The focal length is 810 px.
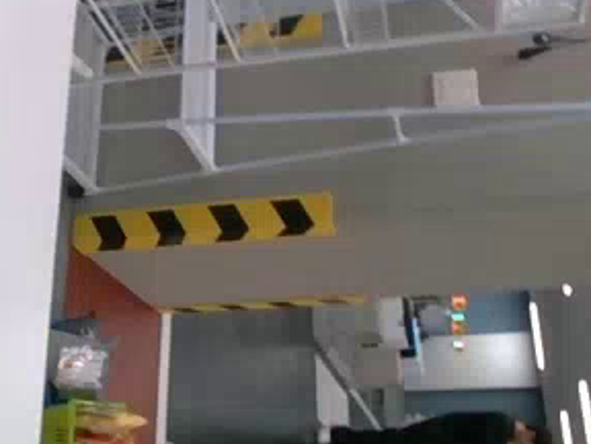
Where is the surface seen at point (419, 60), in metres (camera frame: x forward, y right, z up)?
(2.413, 0.358, 0.474)

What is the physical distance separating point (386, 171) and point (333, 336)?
16.275 ft

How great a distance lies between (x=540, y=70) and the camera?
2.313m

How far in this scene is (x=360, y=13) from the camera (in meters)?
2.501

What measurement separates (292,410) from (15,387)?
5.236m

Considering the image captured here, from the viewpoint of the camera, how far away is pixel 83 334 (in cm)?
218.7

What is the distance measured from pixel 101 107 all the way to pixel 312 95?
67.2 centimetres

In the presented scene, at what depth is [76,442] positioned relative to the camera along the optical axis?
1.901 m

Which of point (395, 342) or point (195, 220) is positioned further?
point (395, 342)

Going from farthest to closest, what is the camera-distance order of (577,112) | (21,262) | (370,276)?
1. (370,276)
2. (577,112)
3. (21,262)

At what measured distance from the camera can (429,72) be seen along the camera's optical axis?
239.1 centimetres

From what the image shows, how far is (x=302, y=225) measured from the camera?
2.315m

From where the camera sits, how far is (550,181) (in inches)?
86.29

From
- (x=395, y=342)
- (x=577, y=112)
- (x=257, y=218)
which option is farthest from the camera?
(x=395, y=342)

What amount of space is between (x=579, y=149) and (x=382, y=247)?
0.614 metres

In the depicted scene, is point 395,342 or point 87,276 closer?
point 87,276

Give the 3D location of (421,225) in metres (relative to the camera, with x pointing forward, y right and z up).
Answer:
(2.325, 0.347, -0.008)

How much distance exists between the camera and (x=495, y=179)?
2.222 meters

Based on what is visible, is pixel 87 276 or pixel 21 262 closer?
pixel 21 262

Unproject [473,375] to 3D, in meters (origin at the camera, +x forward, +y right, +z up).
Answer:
(13.314, 2.777, -2.430)

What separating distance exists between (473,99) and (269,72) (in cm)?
61.7

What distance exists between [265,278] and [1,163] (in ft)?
7.268

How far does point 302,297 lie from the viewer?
2.936 m
